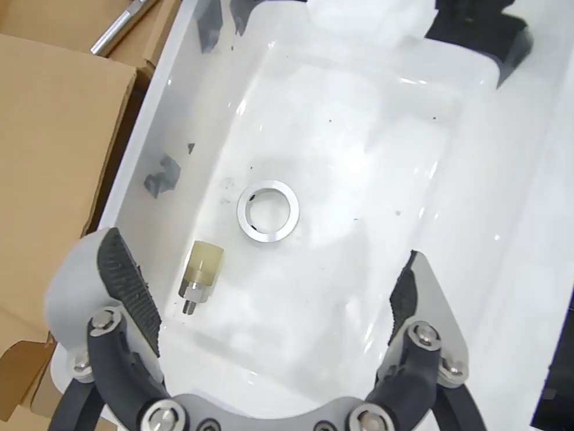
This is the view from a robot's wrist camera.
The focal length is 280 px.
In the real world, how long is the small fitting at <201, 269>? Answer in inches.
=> ~2.3 inches
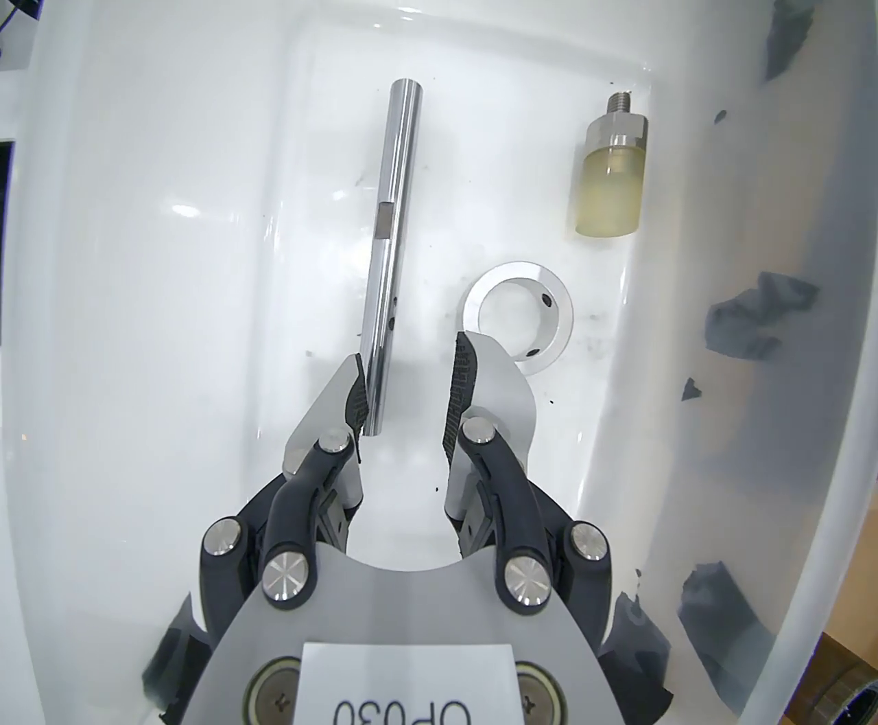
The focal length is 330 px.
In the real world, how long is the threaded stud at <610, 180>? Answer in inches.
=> ~2.4 inches
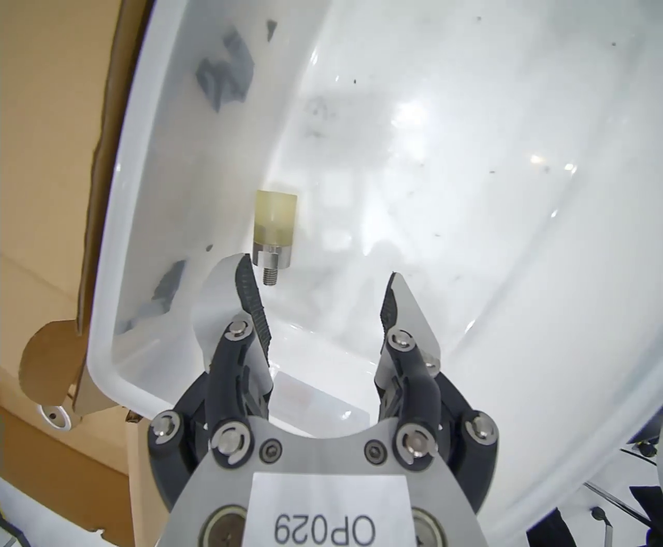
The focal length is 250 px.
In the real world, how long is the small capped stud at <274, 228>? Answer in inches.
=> ~2.3 inches
